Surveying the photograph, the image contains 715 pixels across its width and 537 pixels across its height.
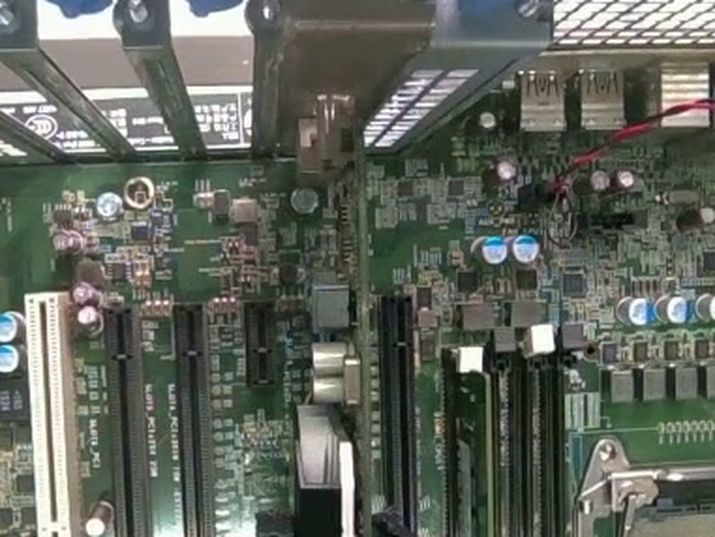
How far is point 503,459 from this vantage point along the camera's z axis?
0.231 m

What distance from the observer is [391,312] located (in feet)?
0.739

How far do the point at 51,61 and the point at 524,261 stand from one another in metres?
0.154

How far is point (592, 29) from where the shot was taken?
0.606ft

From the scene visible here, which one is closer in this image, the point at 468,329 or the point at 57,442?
the point at 57,442

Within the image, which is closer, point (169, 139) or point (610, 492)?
point (169, 139)

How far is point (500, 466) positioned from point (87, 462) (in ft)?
0.415

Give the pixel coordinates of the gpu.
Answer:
[329, 502]

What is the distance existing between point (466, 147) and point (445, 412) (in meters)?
0.082

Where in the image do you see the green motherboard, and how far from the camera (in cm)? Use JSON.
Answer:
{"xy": [203, 241], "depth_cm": 22.1}

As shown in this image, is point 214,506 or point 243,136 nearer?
point 243,136

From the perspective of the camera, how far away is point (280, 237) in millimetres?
224

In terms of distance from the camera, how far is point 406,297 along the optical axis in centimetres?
22.6

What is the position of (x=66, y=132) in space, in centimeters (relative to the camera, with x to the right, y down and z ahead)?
(-7.2, -3.4, 17.9)

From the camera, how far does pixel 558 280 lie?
0.775 feet

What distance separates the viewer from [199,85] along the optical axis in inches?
5.67

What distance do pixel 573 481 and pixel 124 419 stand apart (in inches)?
5.54

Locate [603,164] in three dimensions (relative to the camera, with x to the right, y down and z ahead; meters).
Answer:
(0.075, -0.032, 0.234)

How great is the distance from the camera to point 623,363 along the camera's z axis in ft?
0.784
